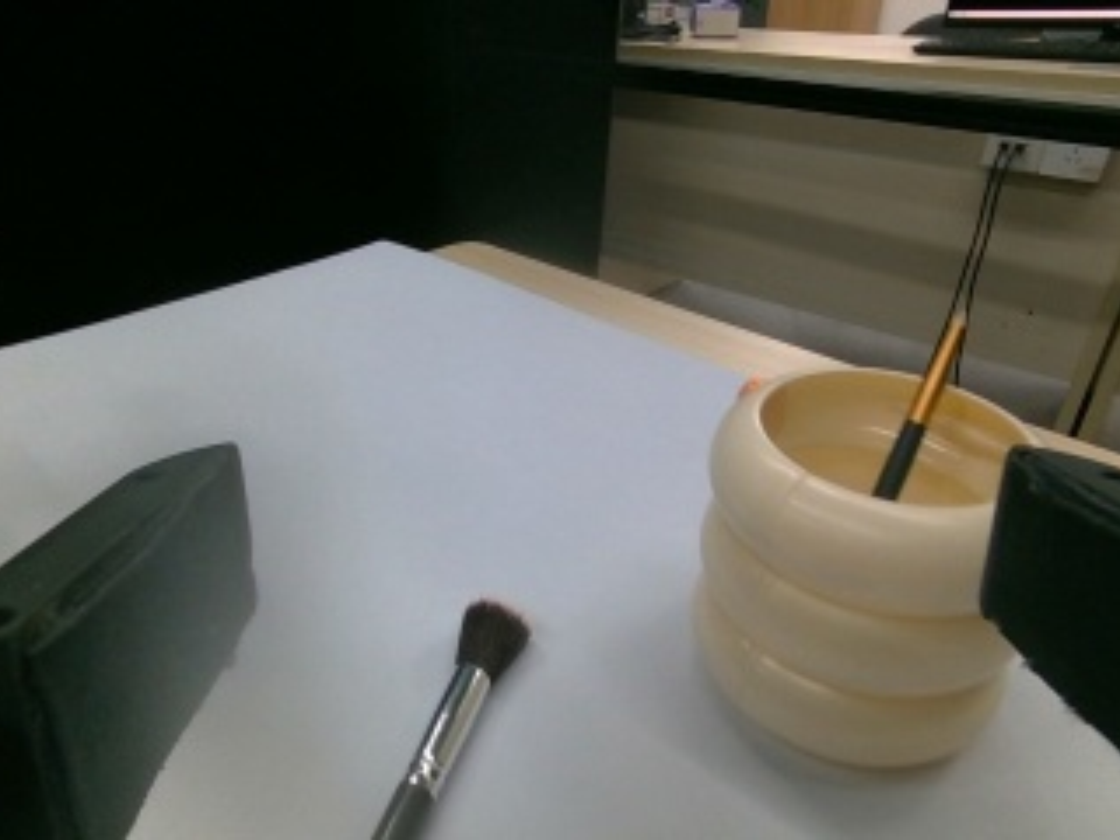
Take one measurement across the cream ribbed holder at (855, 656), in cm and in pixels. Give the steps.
Actual size ~ 12.7 cm
Edge pixels: (839, 762), (882, 373)
Size in the image = sqrt((882 - 839)**2 + (762 - 373)**2) = 391 px
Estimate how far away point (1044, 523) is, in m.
0.08
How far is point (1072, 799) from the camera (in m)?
0.23
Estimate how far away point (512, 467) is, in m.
0.39
